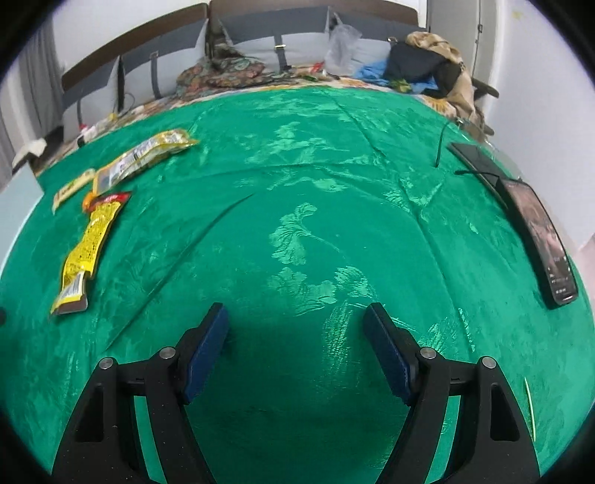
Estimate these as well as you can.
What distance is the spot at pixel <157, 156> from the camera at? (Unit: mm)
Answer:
About 235 mm
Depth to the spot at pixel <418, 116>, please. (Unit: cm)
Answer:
About 33.0 cm
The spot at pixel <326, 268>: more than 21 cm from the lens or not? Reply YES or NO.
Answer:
NO
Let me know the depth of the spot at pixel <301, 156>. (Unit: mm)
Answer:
About 224 mm
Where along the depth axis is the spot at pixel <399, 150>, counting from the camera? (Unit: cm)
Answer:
About 23.6 cm
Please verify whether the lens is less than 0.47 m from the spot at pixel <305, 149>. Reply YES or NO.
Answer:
YES
